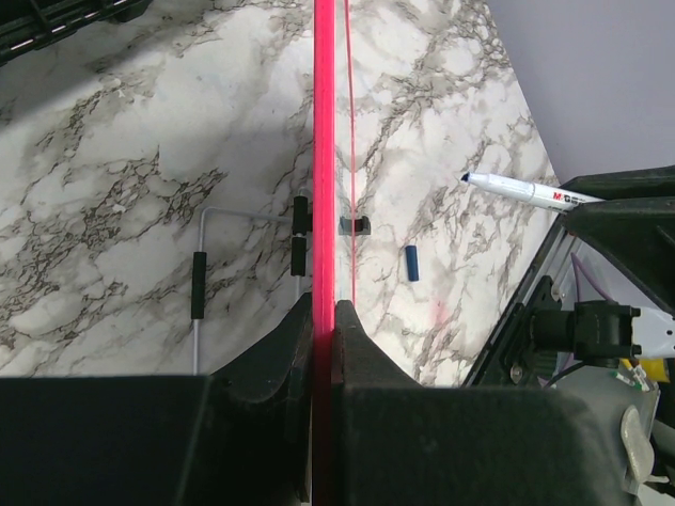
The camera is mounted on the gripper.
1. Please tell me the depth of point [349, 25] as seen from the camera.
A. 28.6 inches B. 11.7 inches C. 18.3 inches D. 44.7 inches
C
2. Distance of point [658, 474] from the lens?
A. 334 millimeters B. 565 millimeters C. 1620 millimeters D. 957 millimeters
D
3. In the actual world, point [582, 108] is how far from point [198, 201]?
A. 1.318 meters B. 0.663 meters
B
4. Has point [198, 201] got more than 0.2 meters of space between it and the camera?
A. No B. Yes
B
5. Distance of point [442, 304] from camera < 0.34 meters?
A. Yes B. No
B
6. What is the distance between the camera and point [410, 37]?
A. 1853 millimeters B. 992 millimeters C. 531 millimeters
C
